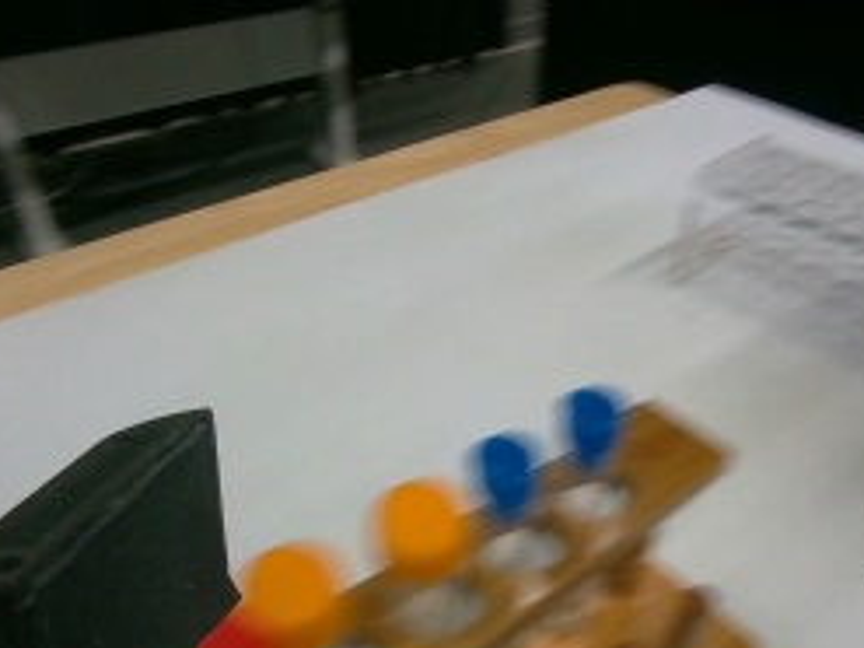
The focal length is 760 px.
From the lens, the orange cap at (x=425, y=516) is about 16 centimetres away.
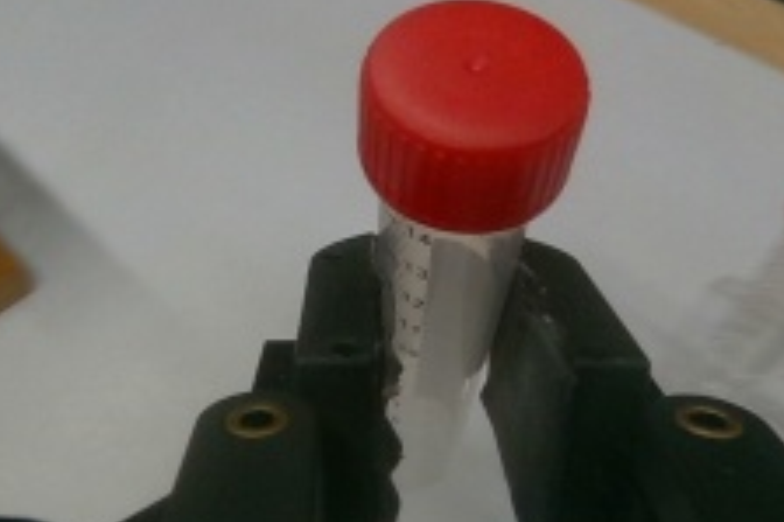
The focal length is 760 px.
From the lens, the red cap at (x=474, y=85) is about 6 centimetres away.
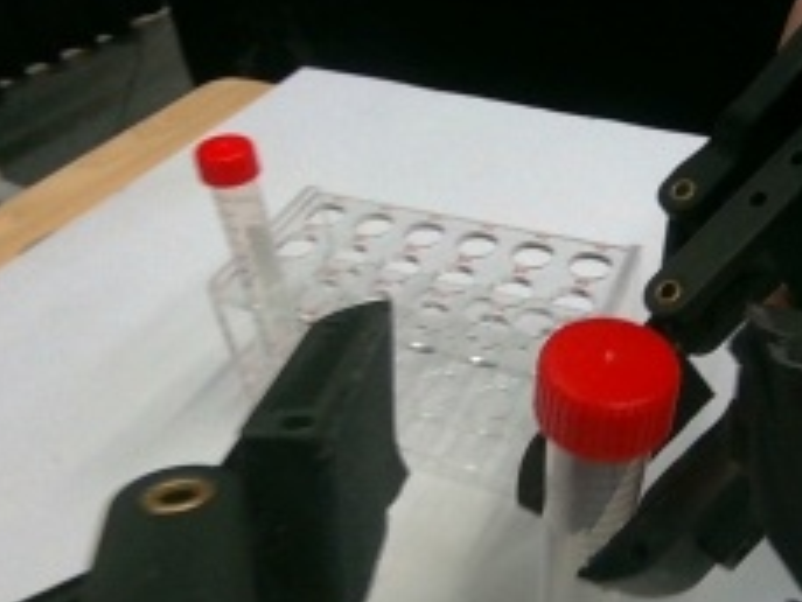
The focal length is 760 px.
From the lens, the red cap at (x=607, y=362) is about 11 centimetres away.
